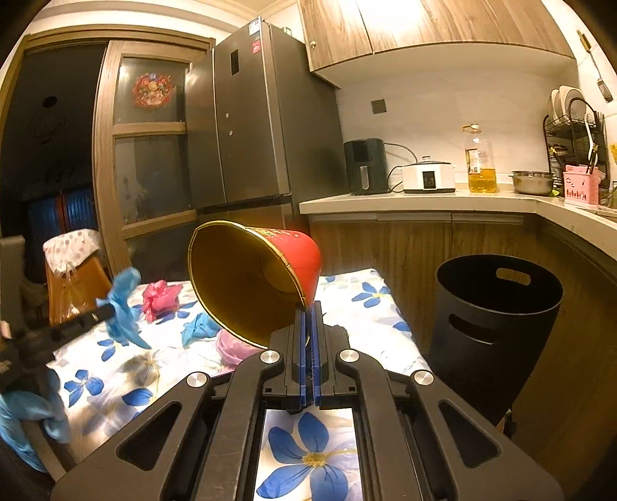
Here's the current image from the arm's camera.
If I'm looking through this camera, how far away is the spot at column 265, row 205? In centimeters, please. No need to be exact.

Looks like 102 cm.

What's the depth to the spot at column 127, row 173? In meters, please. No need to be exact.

Somewhere near 1.01 m.

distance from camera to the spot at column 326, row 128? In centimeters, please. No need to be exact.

Looks like 123 cm.

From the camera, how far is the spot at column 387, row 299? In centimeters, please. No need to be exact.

Looks like 45 cm.

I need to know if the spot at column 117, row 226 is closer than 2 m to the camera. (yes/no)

Yes.

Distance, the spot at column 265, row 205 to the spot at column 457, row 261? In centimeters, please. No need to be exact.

Estimated: 82 cm.

